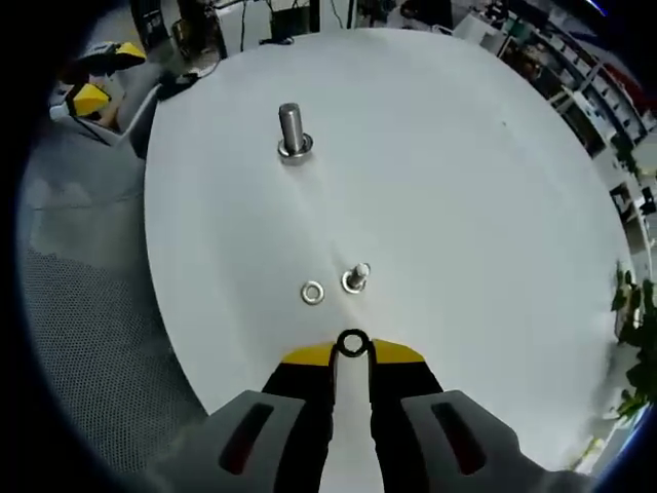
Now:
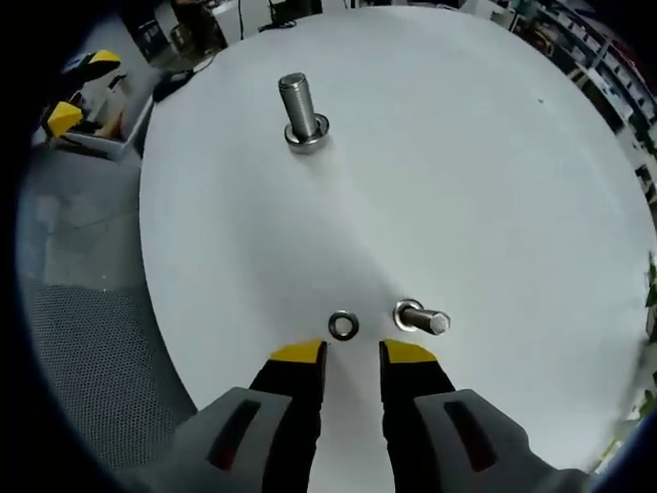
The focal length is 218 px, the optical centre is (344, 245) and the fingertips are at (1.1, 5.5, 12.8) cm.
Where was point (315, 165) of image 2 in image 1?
[300, 175]
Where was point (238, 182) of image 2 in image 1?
[237, 183]
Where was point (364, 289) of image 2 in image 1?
[335, 276]
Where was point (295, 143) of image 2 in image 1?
[285, 155]
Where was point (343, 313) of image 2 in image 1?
[313, 283]
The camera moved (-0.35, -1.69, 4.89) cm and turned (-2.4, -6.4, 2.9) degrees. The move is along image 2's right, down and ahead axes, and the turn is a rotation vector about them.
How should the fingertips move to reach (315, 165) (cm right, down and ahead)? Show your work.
Match in image 1: (300, 175)
Lens distortion: small
With the camera's turn undone = (300, 175) rotated by (2.4, 6.4, -2.9) degrees = (321, 168)
Parallax in x = 321 - 315 = 6 px, too small to triangulate
Depth by eye ≈ 16.0 cm
Right of the camera ≈ -2.3 cm
Down from the camera ≈ -6.2 cm
Offset = (right, down, depth) - fingertips = (-2.3, -6.2, 16.0) - (1.1, 5.5, 12.8) = (-3.4, -11.7, 3.2) cm
Between the fingers? no
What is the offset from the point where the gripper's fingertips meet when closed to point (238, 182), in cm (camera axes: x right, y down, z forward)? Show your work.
Match in image 1: (237, 183)
Lens distortion: too large to triangulate
Depth by eye ≈ 16.2 cm
Right of the camera ≈ -8.9 cm
Down from the camera ≈ -5.4 cm
Offset = (right, down, depth) - fingertips = (-8.9, -5.4, 16.2) - (1.1, 5.5, 12.8) = (-10.0, -10.9, 3.4) cm
Between the fingers? no
